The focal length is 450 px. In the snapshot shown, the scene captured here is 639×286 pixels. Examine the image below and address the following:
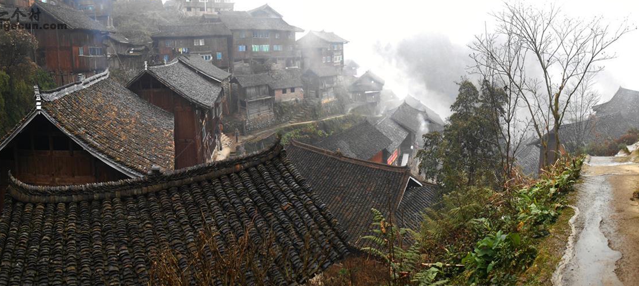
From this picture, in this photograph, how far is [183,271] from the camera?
6577mm

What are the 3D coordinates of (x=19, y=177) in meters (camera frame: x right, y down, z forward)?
(-9.01, 1.03, 13.77)

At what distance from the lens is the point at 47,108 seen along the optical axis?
12.9m

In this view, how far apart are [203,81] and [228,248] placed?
76.8ft

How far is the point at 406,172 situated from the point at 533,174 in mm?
7863

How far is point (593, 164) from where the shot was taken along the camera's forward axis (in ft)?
42.4

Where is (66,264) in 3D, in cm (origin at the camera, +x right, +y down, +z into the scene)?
(-377, 180, 680)

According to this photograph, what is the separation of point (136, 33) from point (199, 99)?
31628 millimetres

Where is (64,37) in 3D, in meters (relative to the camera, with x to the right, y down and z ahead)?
(-16.63, -6.86, 29.88)

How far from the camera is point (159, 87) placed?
22369 mm

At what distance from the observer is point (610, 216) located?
7.97 m

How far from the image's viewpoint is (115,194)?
7.77m

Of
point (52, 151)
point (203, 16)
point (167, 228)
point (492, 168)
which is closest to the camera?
point (167, 228)

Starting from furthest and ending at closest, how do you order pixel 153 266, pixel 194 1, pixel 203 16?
1. pixel 194 1
2. pixel 203 16
3. pixel 153 266

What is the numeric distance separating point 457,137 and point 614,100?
1075 inches

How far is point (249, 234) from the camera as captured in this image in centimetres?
744

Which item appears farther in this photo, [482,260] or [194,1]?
[194,1]

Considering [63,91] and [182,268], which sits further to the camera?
[63,91]

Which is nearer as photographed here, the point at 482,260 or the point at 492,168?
the point at 482,260

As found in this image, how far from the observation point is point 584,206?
8649 millimetres

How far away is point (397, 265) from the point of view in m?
6.98

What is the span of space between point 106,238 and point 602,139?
115ft

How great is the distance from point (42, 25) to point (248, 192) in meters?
27.7
